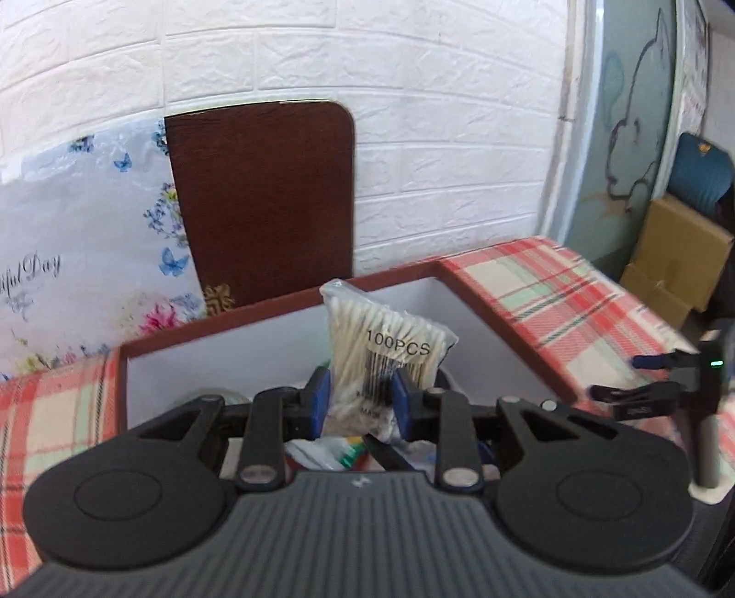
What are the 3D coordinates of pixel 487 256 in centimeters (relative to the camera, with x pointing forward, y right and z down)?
(51.5, 20.4, -6.2)

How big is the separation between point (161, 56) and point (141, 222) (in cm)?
17.5

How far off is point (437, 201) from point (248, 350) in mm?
377

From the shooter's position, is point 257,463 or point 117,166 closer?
point 257,463

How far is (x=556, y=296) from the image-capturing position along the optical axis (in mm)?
443

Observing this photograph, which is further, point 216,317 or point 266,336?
point 266,336

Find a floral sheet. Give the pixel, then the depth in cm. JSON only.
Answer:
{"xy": [83, 239], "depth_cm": 27.0}

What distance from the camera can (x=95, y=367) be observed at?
0.31 m

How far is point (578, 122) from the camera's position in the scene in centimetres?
53.7

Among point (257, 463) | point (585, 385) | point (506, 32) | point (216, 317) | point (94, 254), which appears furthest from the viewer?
point (506, 32)

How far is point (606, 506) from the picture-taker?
0.139ft

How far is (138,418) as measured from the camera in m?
0.19

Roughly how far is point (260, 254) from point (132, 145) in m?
0.20

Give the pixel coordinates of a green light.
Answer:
(716, 363)

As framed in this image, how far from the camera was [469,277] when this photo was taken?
46.5cm

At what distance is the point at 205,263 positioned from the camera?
36.2 cm

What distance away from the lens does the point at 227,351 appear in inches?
10.01

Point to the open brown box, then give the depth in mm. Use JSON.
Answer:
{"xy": [496, 318], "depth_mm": 253}

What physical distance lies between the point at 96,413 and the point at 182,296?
0.17m

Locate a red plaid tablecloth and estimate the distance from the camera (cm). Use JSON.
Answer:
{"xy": [551, 285], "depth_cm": 46.0}

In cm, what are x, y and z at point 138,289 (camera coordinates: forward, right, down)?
(33.2, -24.8, -0.7)
